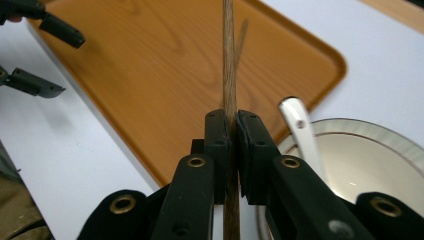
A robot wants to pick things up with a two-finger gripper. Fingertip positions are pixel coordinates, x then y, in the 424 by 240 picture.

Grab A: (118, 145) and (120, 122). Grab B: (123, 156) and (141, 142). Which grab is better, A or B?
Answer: B

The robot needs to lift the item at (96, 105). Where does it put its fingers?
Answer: [[109, 141], [129, 126]]

